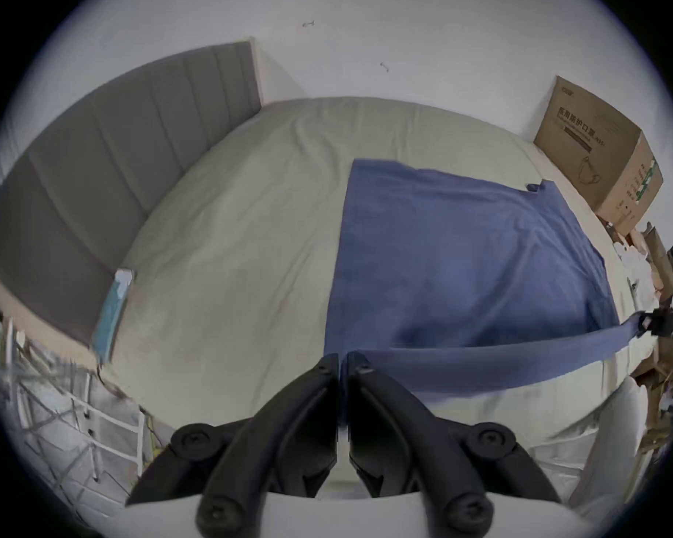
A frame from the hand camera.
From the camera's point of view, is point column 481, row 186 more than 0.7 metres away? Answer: nope
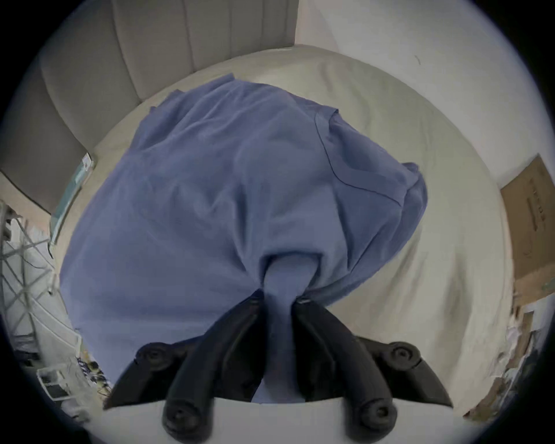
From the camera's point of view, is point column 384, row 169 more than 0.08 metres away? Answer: yep
